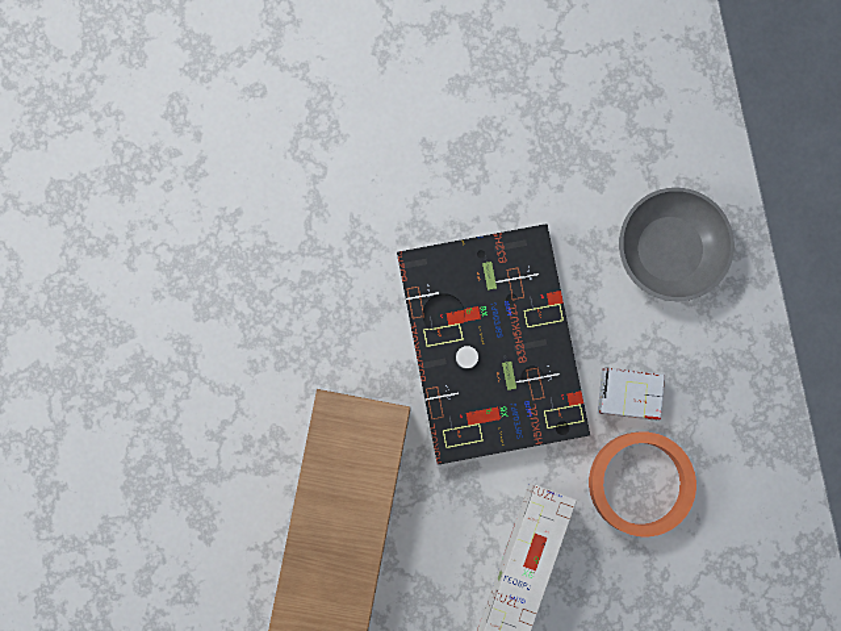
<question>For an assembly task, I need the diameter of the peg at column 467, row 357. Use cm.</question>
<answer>2.0cm</answer>
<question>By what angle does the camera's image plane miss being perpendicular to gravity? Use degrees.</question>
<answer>6°</answer>
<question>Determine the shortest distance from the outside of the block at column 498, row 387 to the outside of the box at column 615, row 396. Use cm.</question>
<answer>1.4cm</answer>
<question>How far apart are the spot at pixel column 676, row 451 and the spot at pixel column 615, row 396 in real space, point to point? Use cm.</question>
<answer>7.5cm</answer>
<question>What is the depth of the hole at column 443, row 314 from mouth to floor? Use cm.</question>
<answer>0.9cm</answer>
